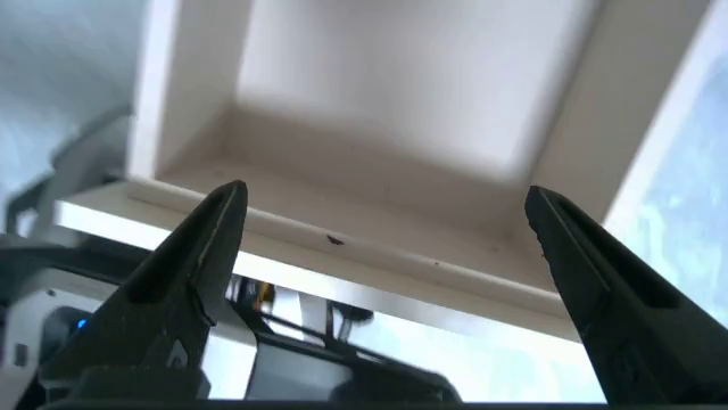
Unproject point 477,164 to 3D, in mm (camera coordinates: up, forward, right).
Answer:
(44, 401, 124)

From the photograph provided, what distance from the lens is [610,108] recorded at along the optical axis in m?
0.29

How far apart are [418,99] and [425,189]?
9.5cm

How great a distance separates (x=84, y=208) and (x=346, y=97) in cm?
24.8

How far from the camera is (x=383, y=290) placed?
24.0 cm

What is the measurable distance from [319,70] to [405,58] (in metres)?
0.09

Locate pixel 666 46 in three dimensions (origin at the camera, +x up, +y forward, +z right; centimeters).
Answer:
(10.8, 25.1, 20.6)

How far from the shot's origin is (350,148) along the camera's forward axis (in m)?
0.40

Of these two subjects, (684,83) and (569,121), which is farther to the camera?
(569,121)

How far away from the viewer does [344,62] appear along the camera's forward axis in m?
0.38

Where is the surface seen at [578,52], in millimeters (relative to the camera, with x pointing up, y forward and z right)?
(144, 351, 205)

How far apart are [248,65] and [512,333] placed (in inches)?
13.28

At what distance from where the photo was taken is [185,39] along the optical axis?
0.26 meters

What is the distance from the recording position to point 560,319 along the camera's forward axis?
26.8 centimetres

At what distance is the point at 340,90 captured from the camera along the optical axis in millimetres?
384

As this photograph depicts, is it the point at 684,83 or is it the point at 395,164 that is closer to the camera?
the point at 684,83

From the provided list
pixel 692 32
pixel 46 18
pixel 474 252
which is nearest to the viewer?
pixel 692 32

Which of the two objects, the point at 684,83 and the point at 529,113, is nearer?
the point at 684,83

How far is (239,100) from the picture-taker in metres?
0.39

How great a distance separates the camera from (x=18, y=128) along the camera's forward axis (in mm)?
819

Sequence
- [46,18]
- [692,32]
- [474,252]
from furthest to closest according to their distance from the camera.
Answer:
[46,18]
[474,252]
[692,32]

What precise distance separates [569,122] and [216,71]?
32.2 centimetres

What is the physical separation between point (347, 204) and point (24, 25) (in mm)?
829
